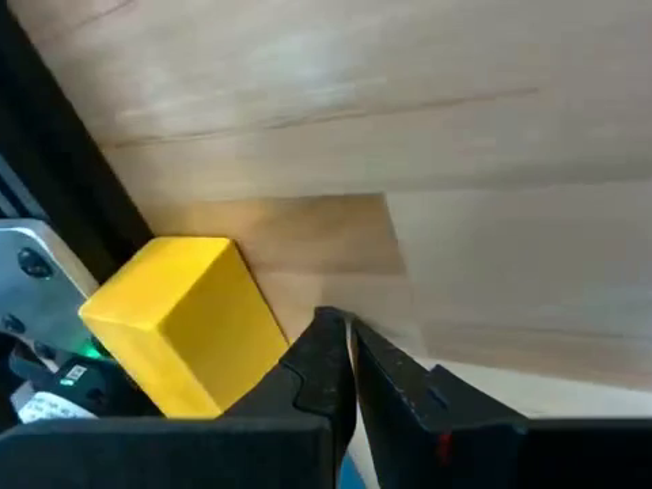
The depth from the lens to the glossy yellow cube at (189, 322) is 0.09 metres.
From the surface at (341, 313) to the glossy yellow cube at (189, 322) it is 0.03 metres.
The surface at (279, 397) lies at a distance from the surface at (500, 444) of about 0.03 metres.
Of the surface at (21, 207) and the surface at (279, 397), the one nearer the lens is the surface at (279, 397).
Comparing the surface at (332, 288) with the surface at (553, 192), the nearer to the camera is the surface at (553, 192).
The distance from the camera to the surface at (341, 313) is 0.10 metres.
